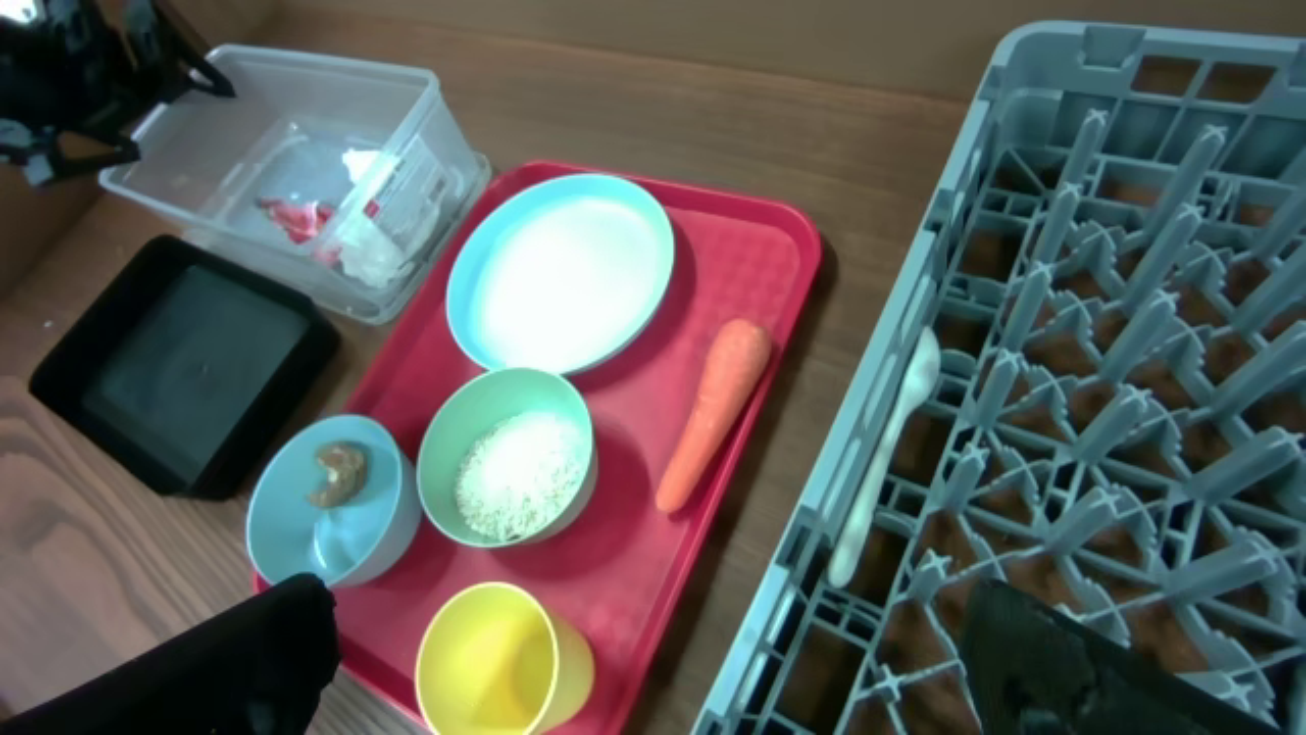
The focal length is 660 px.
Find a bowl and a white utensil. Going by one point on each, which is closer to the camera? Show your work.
Bowl: at (347, 542), depth ≈ 45.7 cm
White utensil: at (923, 368), depth ≈ 37.0 cm
Compare the depths: 37.0 < 45.7
Closer: white utensil
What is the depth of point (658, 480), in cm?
42.2
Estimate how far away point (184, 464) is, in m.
0.541
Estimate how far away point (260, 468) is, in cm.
51.9
